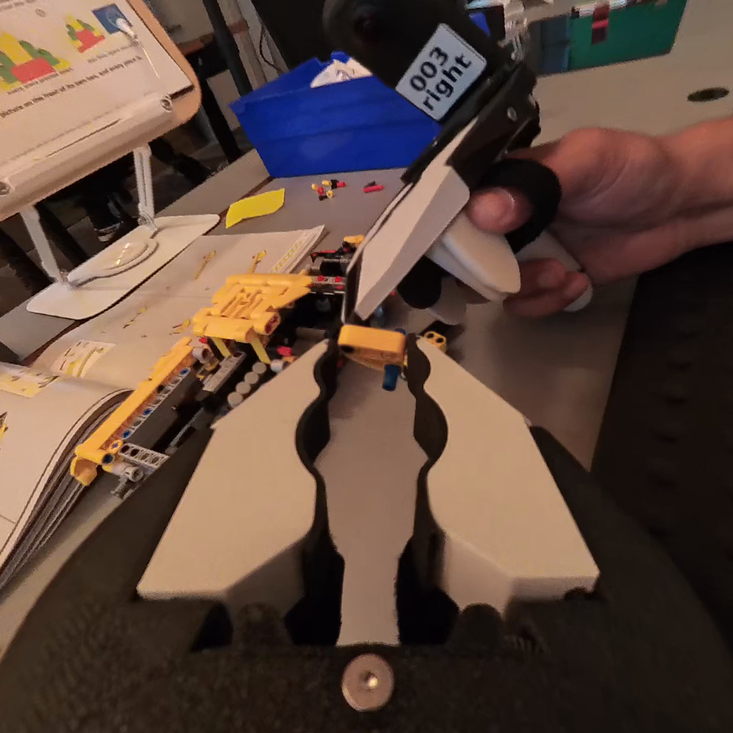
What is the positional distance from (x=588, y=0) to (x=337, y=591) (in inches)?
50.67

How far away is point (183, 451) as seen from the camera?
0.290 feet

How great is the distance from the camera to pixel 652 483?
160mm

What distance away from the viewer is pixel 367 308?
0.496 ft

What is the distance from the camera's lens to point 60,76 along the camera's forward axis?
0.430m

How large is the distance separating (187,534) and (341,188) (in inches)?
21.02

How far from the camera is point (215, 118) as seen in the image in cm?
232.7

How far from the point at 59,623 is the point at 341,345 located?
105 millimetres

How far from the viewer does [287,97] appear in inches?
21.09

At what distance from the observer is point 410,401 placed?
25.4cm

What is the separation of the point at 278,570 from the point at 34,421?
299 millimetres

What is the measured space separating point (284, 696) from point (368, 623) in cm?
14.2

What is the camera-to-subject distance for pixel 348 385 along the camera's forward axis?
0.280m

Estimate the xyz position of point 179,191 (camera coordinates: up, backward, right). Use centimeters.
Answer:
(122.3, -314.0, -132.3)

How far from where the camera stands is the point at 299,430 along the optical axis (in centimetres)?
9.3

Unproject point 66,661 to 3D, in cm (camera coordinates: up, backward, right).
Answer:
(-3.8, -5.4, -3.8)

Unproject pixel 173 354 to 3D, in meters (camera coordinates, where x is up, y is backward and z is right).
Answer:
(0.006, -0.275, -0.122)
